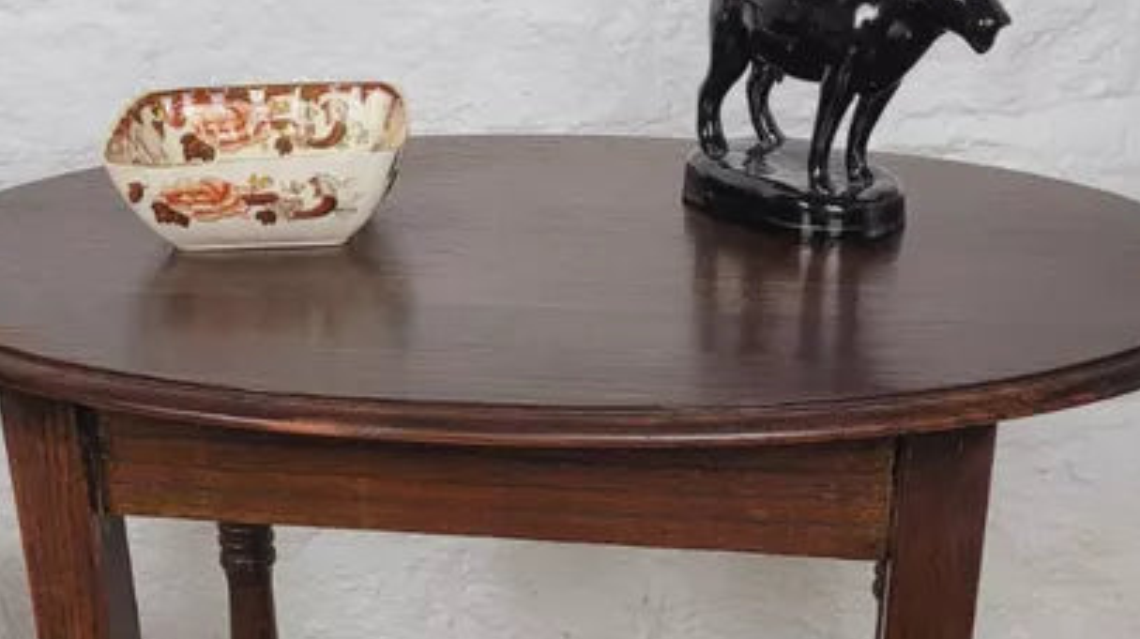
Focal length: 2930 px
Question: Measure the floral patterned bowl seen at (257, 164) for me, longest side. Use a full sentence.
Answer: A ruler laid along the floral patterned bowl seen at (257, 164) would read about 0.17 m.

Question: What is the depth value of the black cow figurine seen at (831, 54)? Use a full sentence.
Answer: Relative to the camera, the black cow figurine seen at (831, 54) sits at a depth of 1.61 m.

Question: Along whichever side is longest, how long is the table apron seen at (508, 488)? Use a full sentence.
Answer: In real life, the table apron seen at (508, 488) is about 0.40 m long.

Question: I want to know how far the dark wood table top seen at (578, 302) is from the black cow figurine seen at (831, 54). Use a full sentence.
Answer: The straight-line distance between the dark wood table top seen at (578, 302) and the black cow figurine seen at (831, 54) is 0.21 m.

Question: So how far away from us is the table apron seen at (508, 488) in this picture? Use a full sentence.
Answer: By my estimate, the table apron seen at (508, 488) is 1.51 m from the camera.

